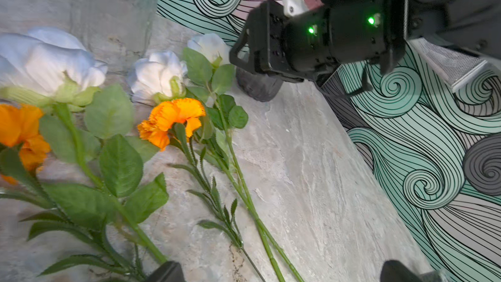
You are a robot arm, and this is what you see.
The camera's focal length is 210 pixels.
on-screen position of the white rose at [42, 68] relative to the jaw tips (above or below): above
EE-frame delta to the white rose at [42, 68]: 197 mm left, 69 mm up, 121 mm forward
